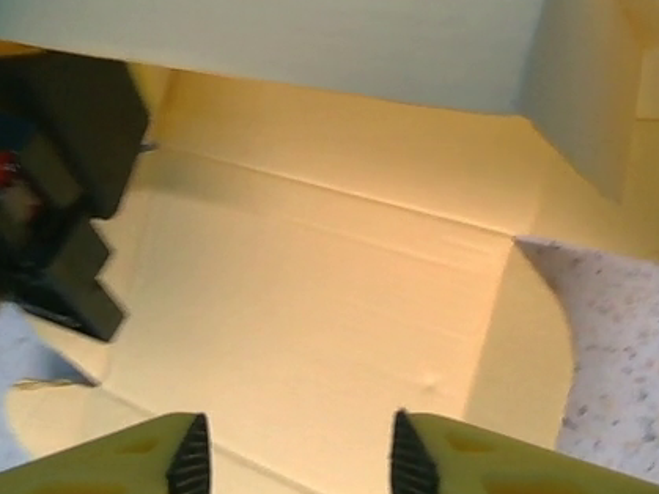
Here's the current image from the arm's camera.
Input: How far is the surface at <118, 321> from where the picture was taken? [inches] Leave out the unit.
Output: 6.7
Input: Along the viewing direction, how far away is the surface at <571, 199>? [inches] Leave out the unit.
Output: 7.4
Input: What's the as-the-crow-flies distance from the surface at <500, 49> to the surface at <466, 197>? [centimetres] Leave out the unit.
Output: 10.7
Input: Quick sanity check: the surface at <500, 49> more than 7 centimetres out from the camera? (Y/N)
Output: Y
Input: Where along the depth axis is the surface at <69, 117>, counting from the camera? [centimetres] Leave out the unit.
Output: 16.0
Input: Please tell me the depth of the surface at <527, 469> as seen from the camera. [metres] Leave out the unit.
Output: 0.073
